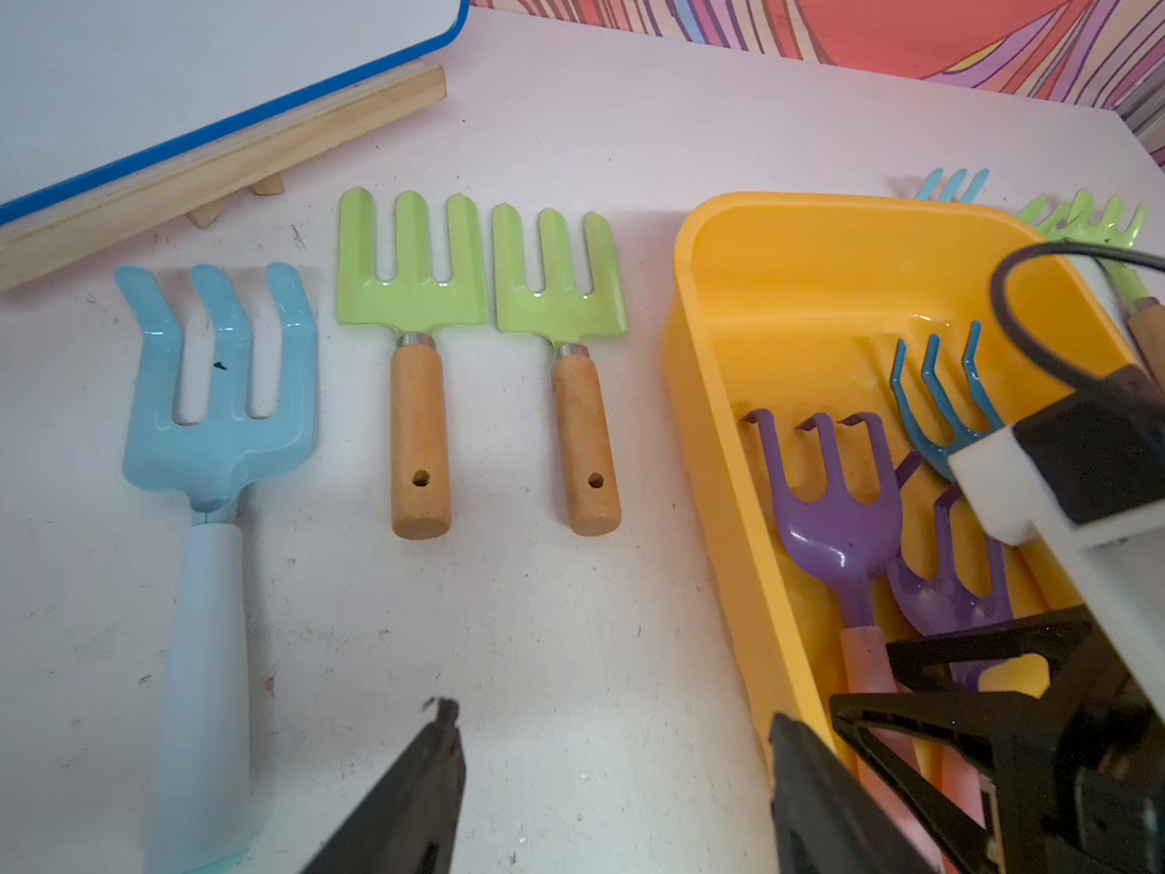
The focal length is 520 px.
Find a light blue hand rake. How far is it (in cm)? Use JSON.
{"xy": [204, 459], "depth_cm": 20.3}
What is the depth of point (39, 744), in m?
0.165
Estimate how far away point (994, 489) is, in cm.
15.8
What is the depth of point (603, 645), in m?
0.217
